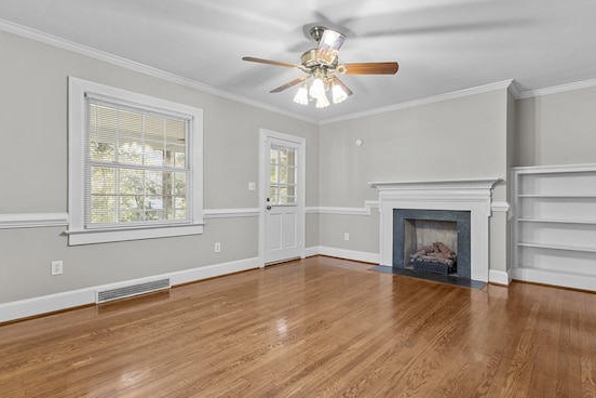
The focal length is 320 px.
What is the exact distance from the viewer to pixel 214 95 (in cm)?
425

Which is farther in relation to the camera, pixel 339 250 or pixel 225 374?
pixel 339 250

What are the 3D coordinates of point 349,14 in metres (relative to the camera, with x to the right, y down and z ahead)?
(0.40, -1.41, 2.44)

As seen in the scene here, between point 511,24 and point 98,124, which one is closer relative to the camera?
point 511,24

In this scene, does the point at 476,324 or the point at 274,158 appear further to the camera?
the point at 274,158

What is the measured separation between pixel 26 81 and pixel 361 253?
4.54 meters

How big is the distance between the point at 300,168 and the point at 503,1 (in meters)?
3.62

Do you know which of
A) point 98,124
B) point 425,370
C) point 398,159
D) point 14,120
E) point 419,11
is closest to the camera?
point 425,370

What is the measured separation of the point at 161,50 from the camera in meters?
3.19

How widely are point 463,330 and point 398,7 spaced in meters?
2.53

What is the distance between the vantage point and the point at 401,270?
4.44 metres

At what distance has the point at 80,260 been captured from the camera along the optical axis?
3162 millimetres

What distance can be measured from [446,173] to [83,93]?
430 cm

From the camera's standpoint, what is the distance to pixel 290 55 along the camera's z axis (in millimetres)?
3196

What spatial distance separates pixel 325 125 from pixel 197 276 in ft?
11.0

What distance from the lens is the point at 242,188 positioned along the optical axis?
4559 millimetres

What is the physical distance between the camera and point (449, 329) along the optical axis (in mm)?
2494

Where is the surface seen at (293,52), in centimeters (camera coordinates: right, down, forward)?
(-4, -142, 312)

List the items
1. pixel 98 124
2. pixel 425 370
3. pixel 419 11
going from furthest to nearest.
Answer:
pixel 98 124
pixel 419 11
pixel 425 370

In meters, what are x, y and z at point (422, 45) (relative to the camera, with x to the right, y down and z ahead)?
(1.16, -1.42, 2.91)

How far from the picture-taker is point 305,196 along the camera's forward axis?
216 inches

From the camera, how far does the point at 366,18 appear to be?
249 cm

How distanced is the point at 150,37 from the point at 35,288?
2444mm
